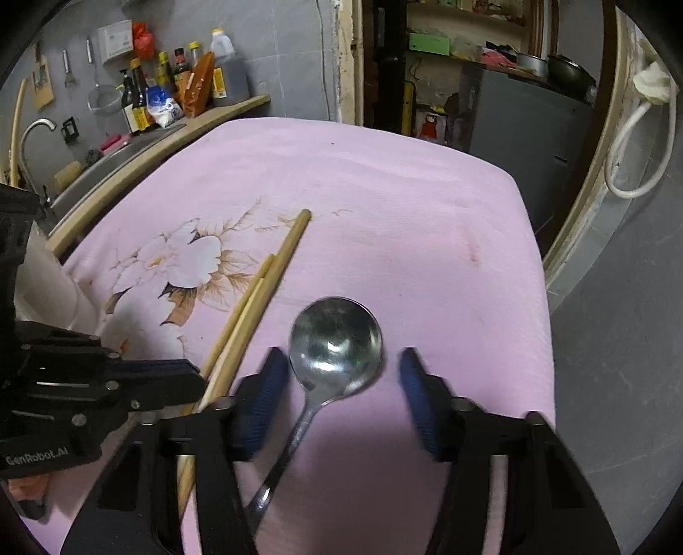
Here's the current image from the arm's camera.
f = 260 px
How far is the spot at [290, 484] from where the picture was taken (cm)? 8.5 cm
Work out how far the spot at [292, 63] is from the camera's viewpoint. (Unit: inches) 19.5 in
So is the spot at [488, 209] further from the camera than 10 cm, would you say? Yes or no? yes
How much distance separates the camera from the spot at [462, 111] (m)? 0.917 m
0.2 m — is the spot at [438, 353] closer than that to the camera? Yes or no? yes
